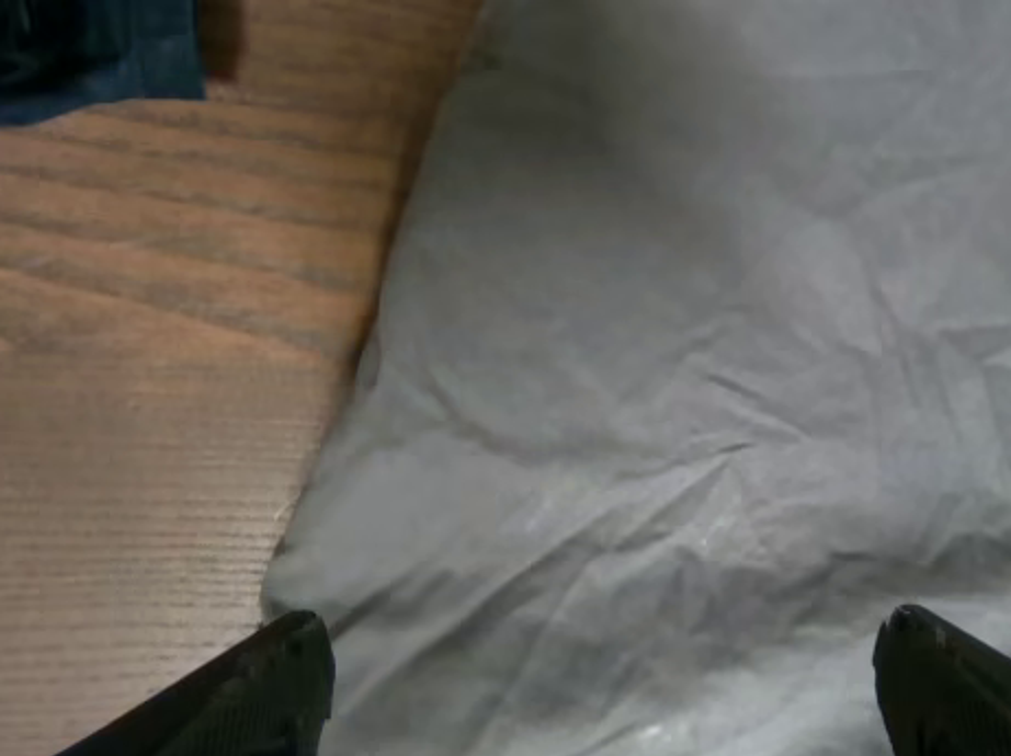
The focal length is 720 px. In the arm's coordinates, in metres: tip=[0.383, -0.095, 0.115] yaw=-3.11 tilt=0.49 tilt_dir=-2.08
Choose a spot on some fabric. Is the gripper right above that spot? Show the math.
Fabric: at (836, 351)
Going straight down, the gripper lands at: (492, 491)
Offset right in the picture ≈ 0.115 m
Offset up in the picture ≈ 0.044 m
Picture right, in the arm's axes = (cos(yaw), sin(yaw)) = (cos(-3.11), sin(-3.11)) = (-1.000, -0.032)
Picture up, in the arm's axes = (-sin(yaw), cos(yaw)) = (0.032, -1.000)
Move = offset right × picture right + offset up × picture up = 0.115 × (-1.000, -0.032) + 0.044 × (0.032, -1.000) = (-0.114, -0.048) m
New position = tip + move = (0.383, -0.095) + (-0.114, -0.048) = (0.269, -0.143) m
Length of the move = √((-0.114)² + (-0.048)²) = 0.124 m
Lined up (within 0.02 m)? 0.124 ≥ 0.02, so no
